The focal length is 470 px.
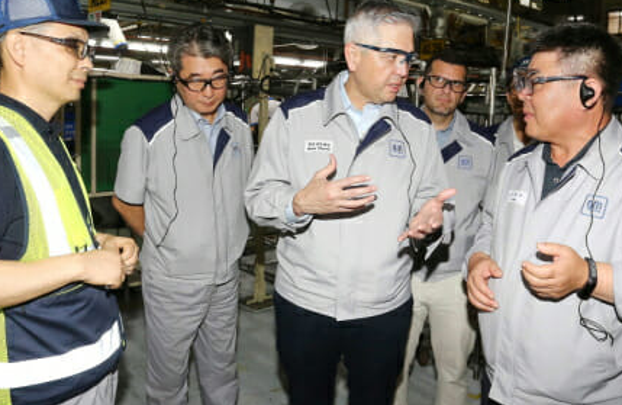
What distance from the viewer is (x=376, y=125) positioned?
6.05 ft

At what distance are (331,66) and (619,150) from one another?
308 centimetres

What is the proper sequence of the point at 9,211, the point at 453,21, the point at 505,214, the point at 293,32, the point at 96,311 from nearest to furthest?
the point at 9,211 < the point at 96,311 < the point at 505,214 < the point at 293,32 < the point at 453,21

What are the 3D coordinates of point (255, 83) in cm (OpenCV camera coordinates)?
(-50, -107, 417)

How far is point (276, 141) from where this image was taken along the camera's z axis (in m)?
1.91

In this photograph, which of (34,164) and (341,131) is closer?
(34,164)

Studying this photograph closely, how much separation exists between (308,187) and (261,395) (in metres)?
2.13

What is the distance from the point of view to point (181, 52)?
2319mm

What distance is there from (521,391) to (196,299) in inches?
58.0

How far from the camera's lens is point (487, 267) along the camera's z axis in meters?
1.53

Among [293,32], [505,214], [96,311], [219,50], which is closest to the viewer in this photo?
[96,311]

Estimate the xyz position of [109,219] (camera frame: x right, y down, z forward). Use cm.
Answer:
(-179, 15, 424)

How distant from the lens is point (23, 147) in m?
1.20

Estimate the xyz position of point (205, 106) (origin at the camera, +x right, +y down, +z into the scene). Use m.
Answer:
(-0.54, -0.49, 2.36)

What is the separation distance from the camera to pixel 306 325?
73.4 inches

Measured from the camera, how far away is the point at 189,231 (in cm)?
229

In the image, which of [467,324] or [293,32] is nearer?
[467,324]

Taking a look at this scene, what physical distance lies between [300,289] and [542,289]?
2.91 ft

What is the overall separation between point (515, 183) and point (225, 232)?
55.4 inches

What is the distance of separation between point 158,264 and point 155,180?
0.41m

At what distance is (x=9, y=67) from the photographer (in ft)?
4.21

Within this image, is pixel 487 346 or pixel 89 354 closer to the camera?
pixel 89 354

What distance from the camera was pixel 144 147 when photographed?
7.58ft
